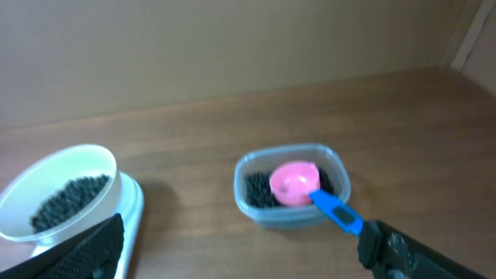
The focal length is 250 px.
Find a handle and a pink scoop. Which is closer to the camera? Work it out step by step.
Handle: at (338, 211), depth ≈ 29.3 cm
Pink scoop: at (293, 181), depth ≈ 39.9 cm
Comparison: 29.3 < 39.9
Answer: handle
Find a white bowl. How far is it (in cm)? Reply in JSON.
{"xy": [87, 160], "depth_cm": 43.7}
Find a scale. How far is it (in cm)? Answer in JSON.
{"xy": [132, 201], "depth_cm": 41.2}
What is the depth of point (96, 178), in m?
0.441
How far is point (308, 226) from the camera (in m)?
0.379
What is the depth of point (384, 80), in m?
0.624
